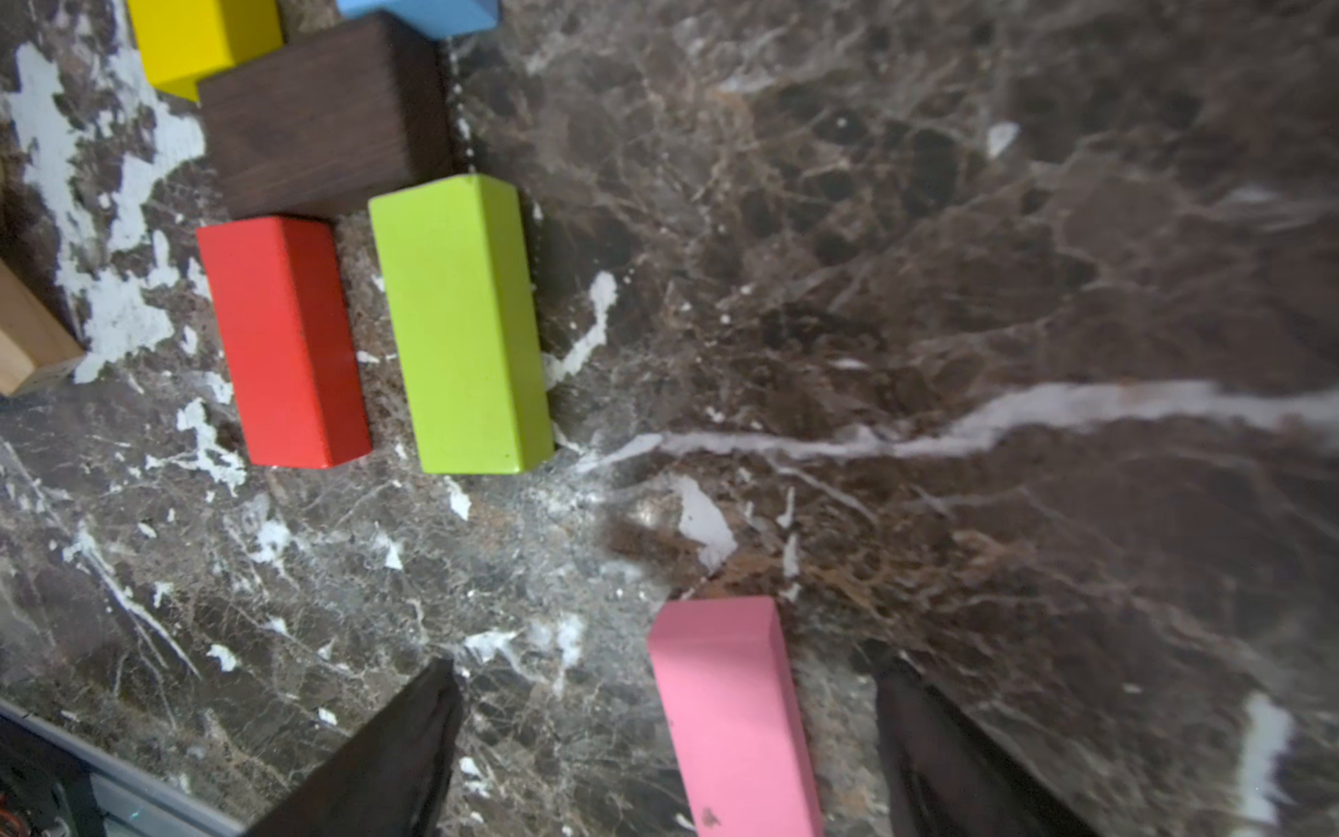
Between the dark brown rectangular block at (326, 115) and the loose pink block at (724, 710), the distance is 15 cm.
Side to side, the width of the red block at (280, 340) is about 3 cm.
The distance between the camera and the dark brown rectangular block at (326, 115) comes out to 10 cm.
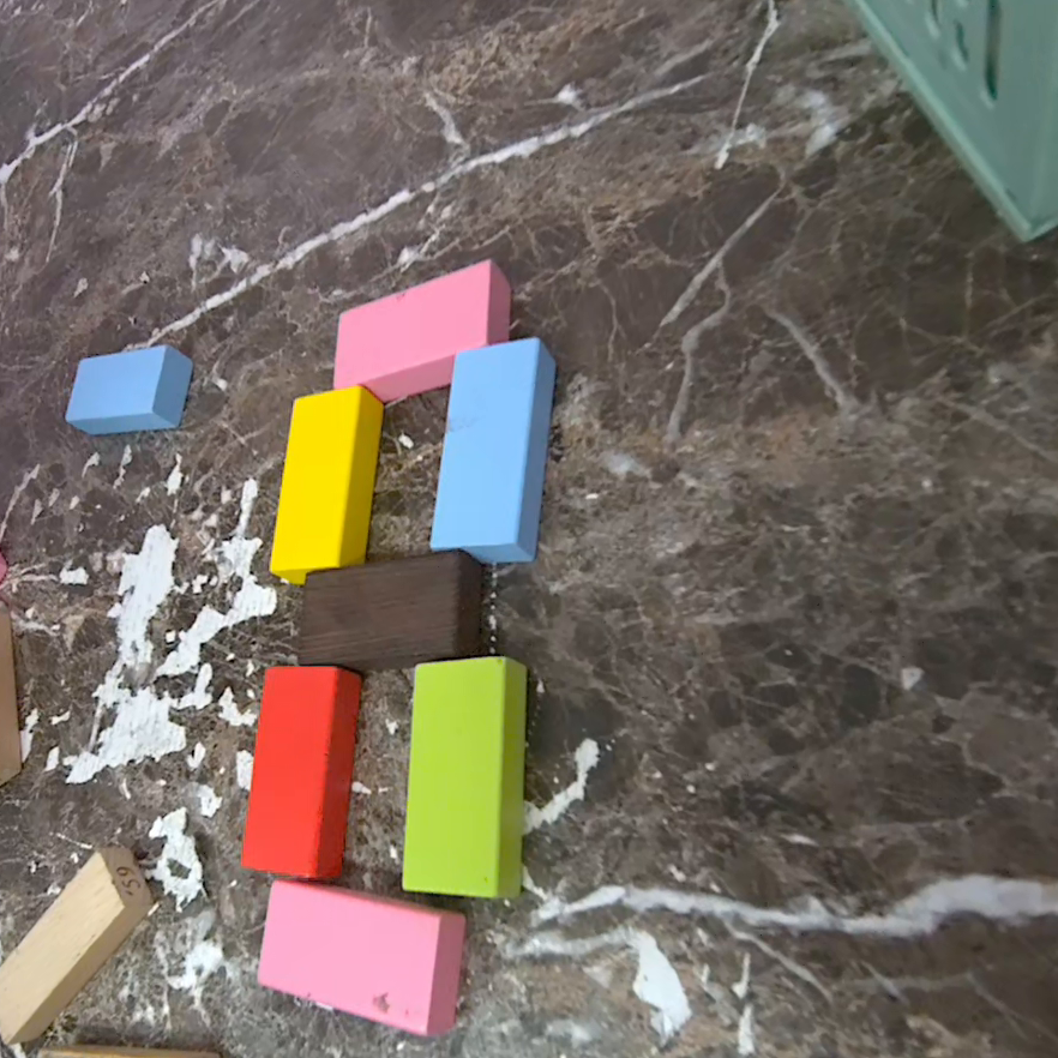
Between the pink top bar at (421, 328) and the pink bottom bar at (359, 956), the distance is 18 cm.
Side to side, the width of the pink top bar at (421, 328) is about 3 cm.
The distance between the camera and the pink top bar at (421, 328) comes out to 26 cm.
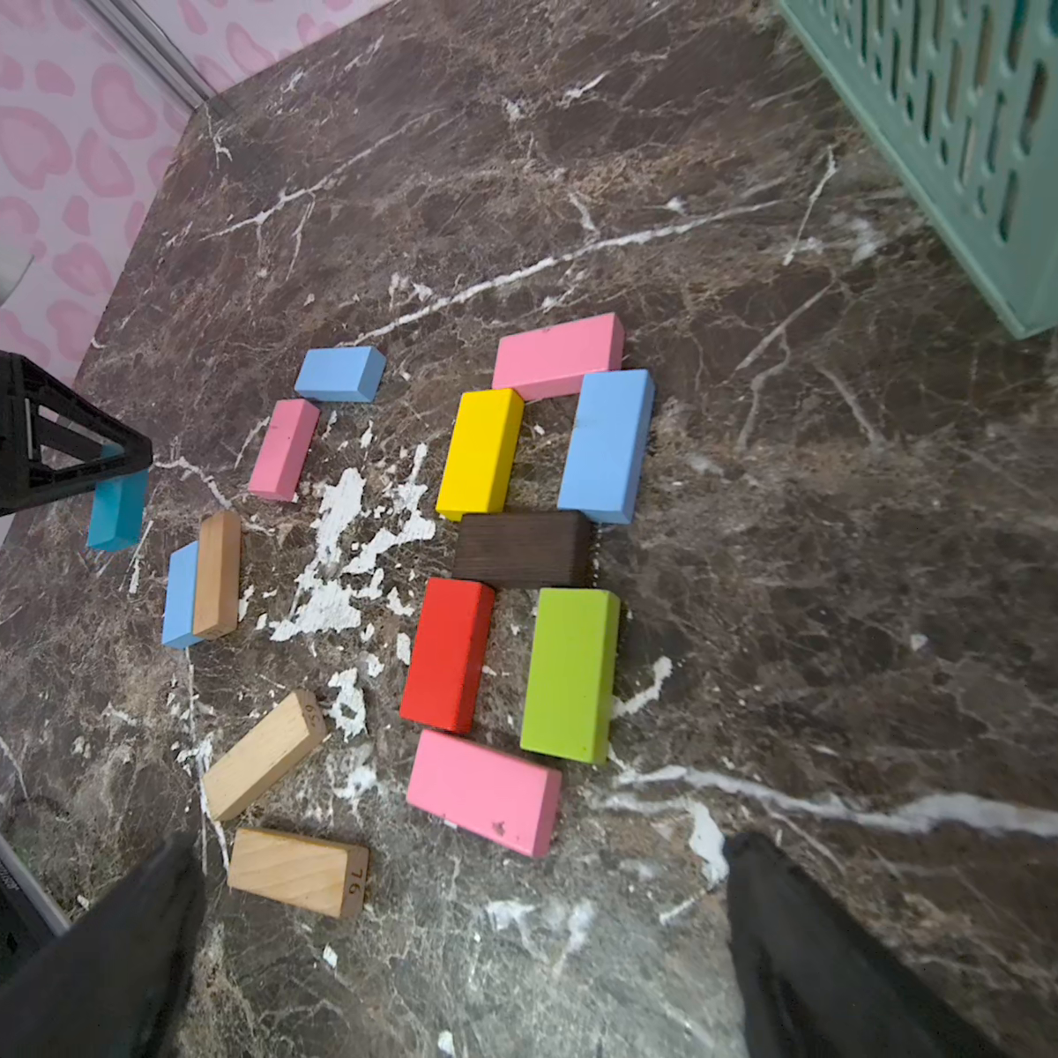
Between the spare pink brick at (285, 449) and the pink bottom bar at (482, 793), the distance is 23 cm.
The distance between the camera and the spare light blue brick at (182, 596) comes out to 38 cm.
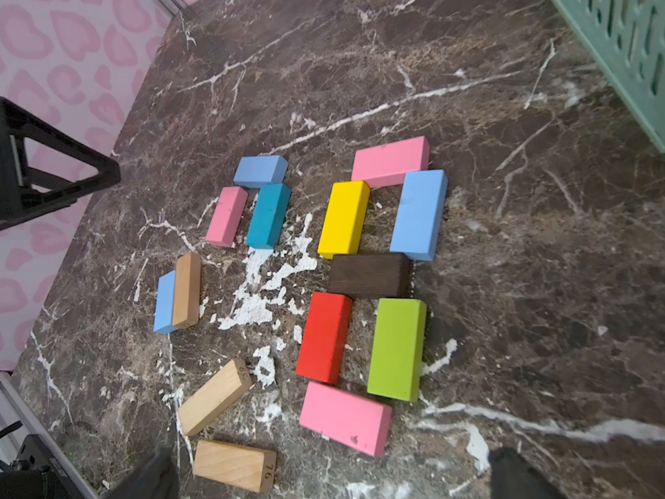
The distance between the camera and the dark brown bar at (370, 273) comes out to 26 cm.
